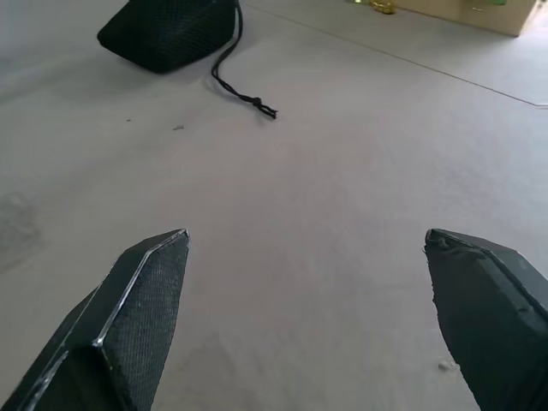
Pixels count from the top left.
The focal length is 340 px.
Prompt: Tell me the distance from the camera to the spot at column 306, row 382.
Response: 5.2 inches

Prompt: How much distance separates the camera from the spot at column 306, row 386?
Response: 5.1 inches

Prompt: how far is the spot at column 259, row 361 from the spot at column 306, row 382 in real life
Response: 0.8 inches

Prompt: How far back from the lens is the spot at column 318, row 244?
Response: 6.9 inches

